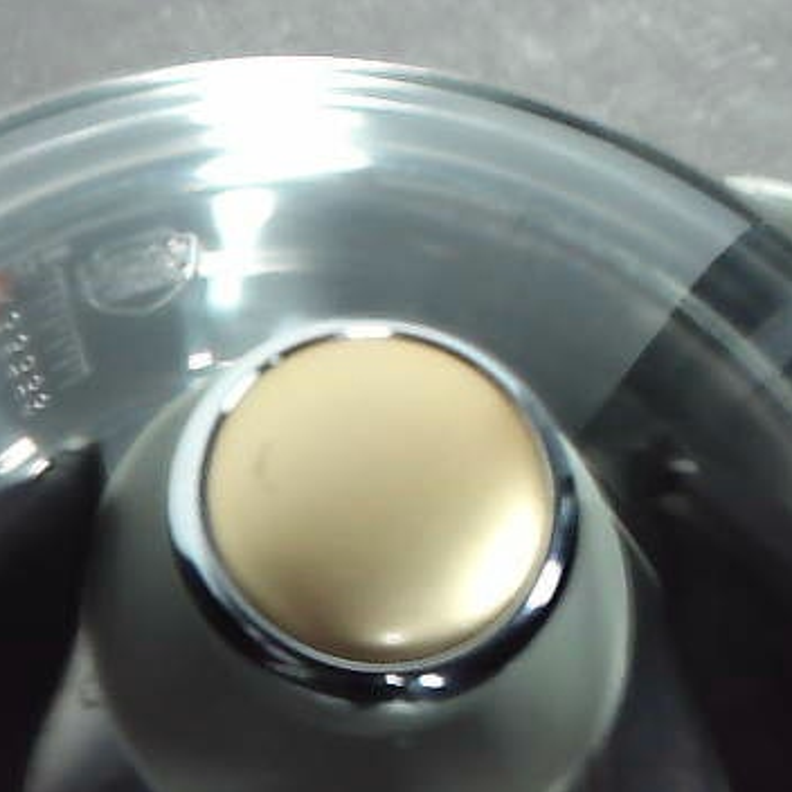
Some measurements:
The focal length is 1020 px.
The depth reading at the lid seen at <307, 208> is 0.216 metres.
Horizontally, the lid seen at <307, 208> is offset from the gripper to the left.
